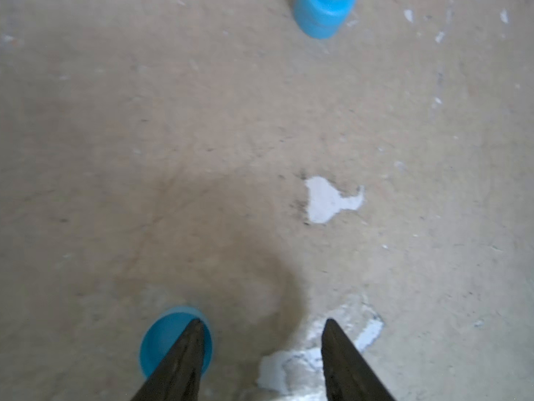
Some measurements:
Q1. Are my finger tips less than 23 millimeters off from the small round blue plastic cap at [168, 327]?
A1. no

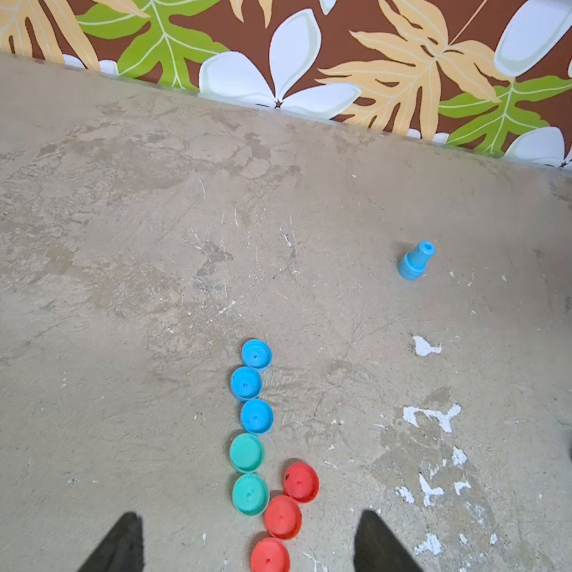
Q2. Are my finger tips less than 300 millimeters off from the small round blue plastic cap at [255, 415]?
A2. yes

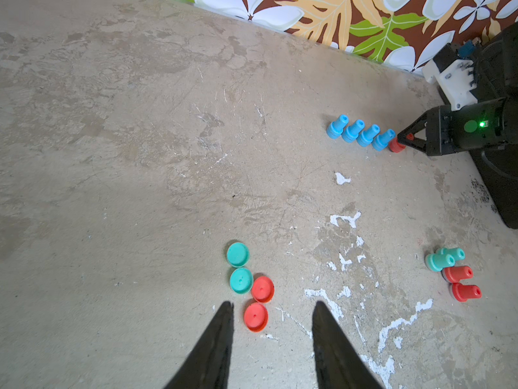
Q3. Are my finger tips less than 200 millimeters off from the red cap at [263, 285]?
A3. yes

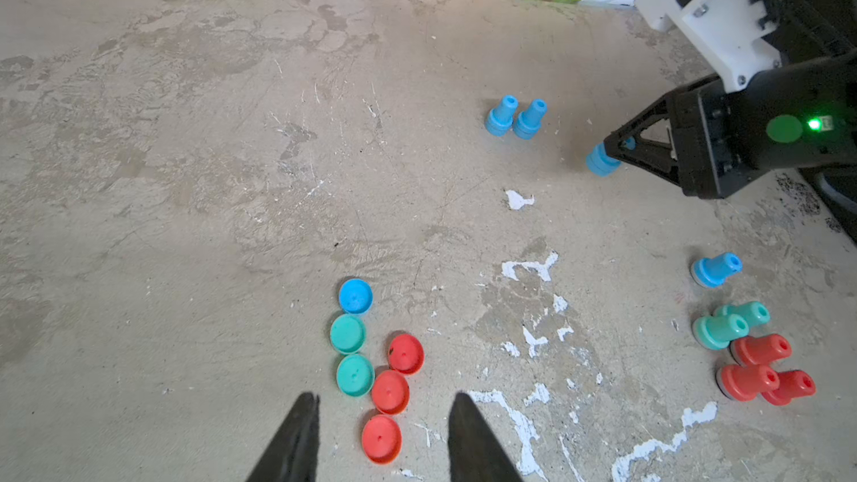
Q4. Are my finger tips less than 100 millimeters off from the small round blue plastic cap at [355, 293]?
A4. no

